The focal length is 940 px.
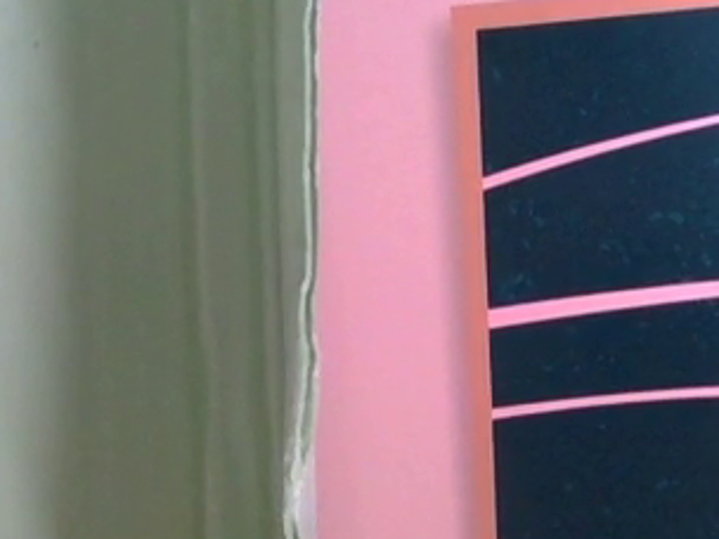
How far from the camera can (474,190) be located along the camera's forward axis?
0.465 m

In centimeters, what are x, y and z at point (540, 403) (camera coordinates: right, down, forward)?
(9.5, 7.1, 50.1)

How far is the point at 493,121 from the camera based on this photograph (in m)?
0.453

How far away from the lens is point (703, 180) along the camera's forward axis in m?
0.454

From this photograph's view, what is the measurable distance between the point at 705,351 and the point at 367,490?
19.4 centimetres

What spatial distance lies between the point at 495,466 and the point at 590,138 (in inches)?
7.26

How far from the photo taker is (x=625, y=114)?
0.447m

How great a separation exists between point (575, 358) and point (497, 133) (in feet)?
0.409

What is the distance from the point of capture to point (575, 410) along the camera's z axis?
19.71 inches

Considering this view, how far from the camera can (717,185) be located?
45.4 cm

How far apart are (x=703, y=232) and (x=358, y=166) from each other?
168 millimetres

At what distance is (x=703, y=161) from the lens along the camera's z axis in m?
0.451

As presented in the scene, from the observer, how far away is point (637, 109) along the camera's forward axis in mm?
446

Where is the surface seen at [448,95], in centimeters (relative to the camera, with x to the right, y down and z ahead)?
(4.1, -8.1, 45.0)

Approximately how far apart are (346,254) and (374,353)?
0.058 meters

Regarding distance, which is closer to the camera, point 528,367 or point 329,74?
point 329,74

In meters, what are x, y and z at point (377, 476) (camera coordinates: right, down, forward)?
(0.010, 0.116, 0.523)

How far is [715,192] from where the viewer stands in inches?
17.93

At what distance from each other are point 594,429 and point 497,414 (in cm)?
5.1
